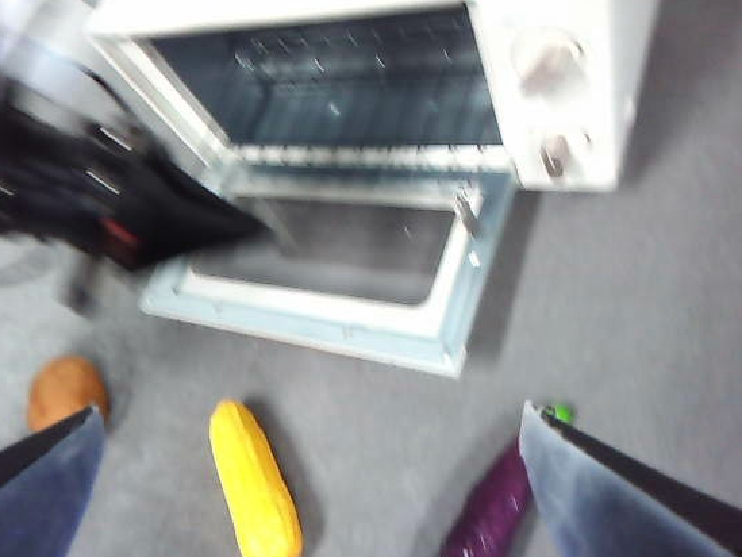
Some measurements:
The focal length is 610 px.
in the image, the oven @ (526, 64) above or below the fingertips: above
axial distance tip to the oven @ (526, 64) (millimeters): 249
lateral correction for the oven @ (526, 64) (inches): right by 4.5
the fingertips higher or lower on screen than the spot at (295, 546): higher
